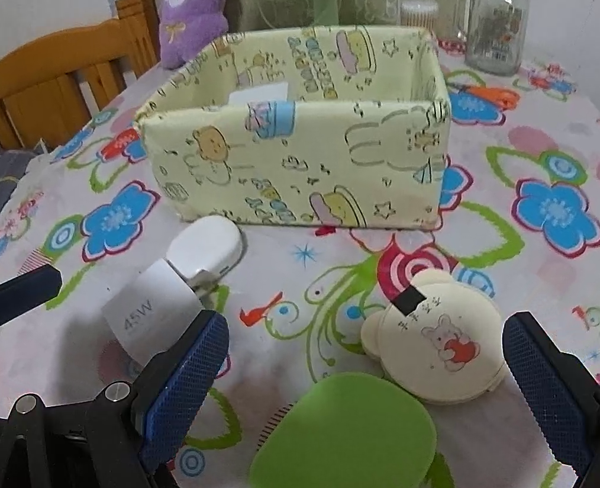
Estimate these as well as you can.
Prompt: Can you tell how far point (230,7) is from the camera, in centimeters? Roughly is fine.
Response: Around 54 centimeters

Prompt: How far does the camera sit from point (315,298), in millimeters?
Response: Around 221 millimeters

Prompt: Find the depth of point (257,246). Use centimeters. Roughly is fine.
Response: Around 26 centimeters

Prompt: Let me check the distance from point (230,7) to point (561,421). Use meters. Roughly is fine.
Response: Around 0.69 meters

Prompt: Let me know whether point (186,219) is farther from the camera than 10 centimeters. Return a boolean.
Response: True

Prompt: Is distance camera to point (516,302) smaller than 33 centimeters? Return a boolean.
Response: True

